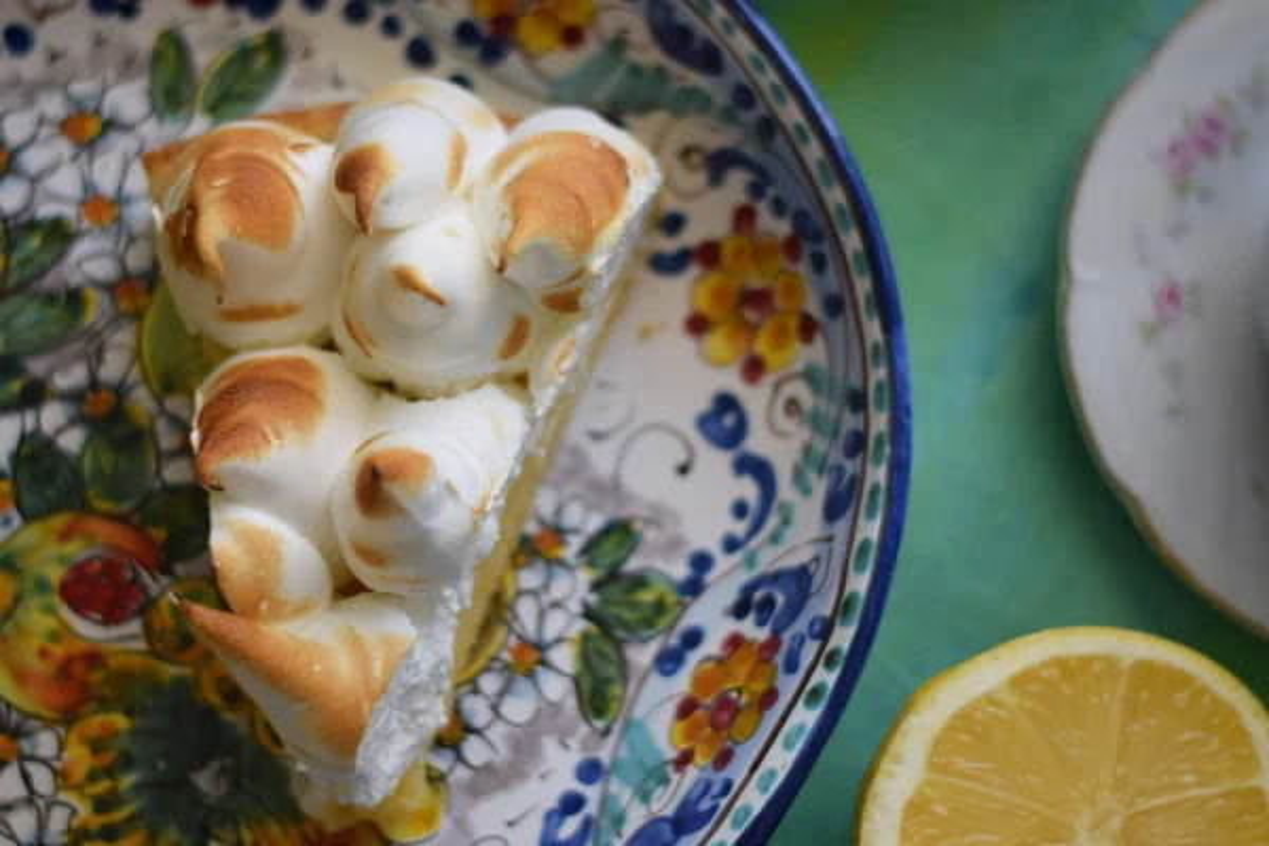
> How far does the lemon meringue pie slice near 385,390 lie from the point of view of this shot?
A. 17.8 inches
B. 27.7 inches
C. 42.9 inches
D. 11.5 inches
D. 11.5 inches
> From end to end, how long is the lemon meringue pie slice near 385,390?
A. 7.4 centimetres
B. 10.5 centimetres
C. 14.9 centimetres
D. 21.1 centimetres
B. 10.5 centimetres
